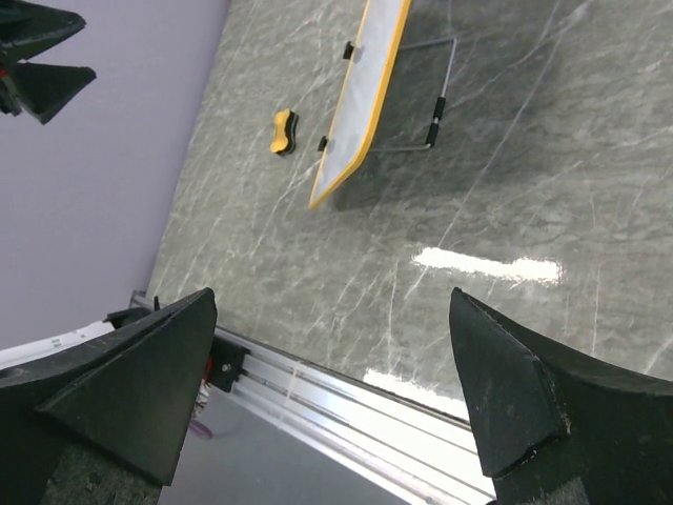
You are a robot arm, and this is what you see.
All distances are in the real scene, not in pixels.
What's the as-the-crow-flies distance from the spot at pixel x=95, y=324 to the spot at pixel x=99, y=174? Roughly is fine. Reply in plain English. Somewhere around 37 centimeters.
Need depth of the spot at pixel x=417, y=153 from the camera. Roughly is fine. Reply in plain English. Estimated at 51 centimeters.
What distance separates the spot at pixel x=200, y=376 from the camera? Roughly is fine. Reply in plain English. I'd say 14 centimeters.
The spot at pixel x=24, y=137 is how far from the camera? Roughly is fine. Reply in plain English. 70 centimeters or so.
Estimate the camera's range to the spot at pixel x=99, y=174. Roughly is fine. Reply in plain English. 79 centimeters.
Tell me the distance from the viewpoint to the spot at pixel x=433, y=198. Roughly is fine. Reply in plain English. I'd estimate 48 centimeters.
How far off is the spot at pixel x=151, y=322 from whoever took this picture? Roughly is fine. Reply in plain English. Close to 11 centimeters.
